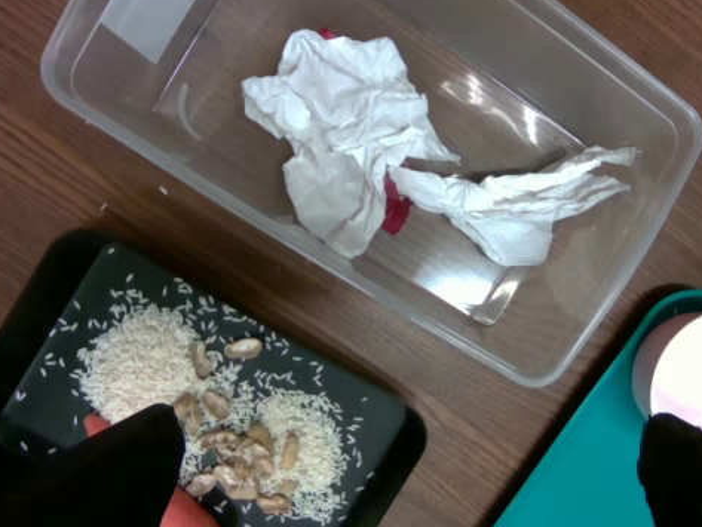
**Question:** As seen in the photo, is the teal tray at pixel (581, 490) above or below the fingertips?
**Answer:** below

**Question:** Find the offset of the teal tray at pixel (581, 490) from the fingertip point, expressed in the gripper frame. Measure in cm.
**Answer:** right 13.4 cm, down 26.3 cm, forward 19.5 cm

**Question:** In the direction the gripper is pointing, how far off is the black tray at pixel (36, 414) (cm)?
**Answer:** 17.8 cm

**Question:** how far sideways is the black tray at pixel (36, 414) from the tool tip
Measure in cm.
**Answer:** left 26.1 cm

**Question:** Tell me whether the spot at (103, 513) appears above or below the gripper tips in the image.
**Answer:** below

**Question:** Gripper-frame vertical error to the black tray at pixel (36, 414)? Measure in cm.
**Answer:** down 16.8 cm

